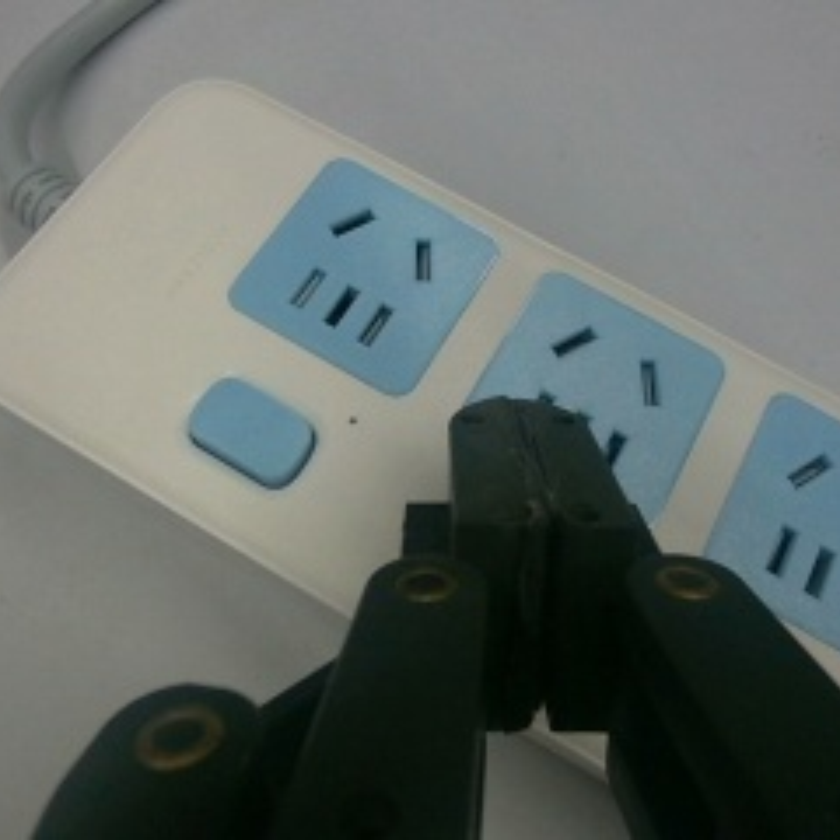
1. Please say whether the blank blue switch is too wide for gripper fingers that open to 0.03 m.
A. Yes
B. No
B
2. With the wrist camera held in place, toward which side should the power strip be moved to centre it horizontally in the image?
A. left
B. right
B
